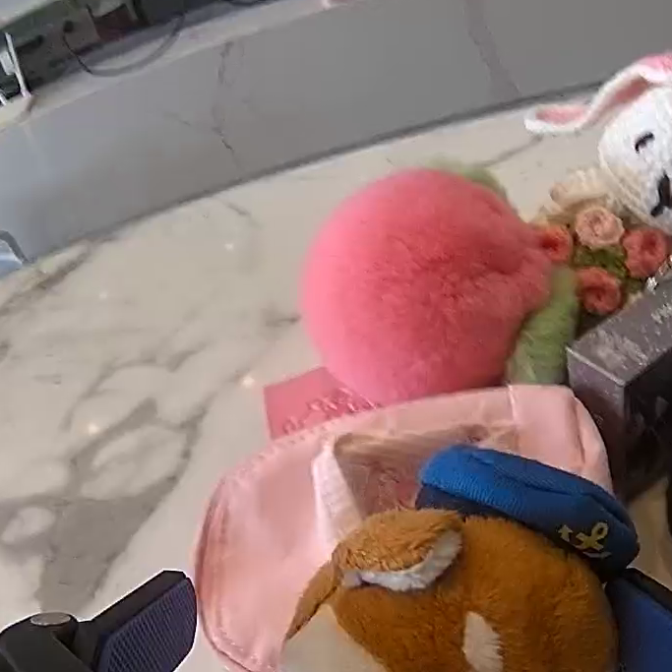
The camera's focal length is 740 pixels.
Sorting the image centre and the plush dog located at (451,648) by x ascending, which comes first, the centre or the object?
The centre.
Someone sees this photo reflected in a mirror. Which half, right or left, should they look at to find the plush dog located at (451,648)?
Left.
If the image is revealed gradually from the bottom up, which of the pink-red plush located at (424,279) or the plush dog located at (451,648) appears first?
The plush dog.
